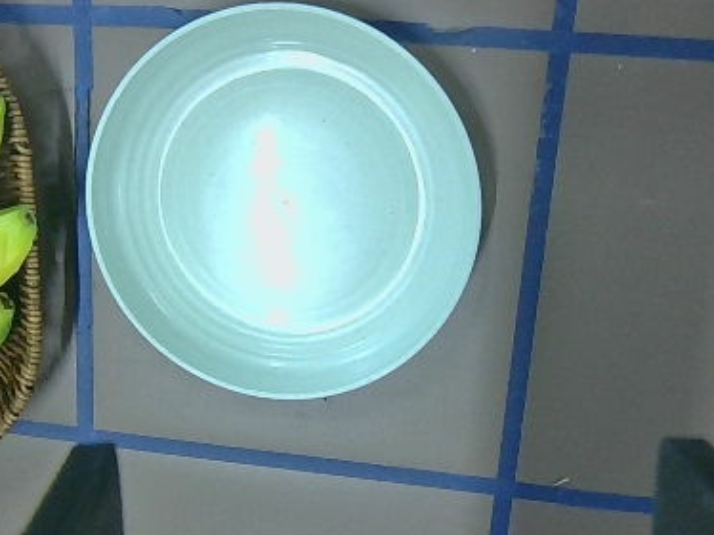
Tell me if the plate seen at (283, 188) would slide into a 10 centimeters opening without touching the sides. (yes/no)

No.

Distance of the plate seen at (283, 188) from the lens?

45.1 centimeters.

